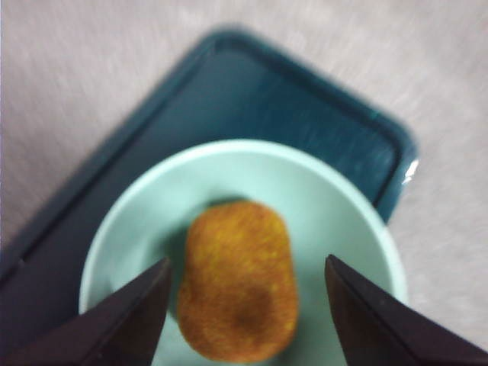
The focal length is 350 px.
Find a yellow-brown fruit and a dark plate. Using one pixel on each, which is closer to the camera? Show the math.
Yellow-brown fruit: pixel (238, 290), depth ≈ 14.5 cm
Dark plate: pixel (290, 107), depth ≈ 23.3 cm
Comparison: 14.5 < 23.3
Closer to the camera: yellow-brown fruit
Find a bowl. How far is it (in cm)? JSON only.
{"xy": [351, 221], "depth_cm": 15.4}
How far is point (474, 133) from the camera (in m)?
0.247
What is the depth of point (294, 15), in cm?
26.5
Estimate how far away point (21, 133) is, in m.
0.206
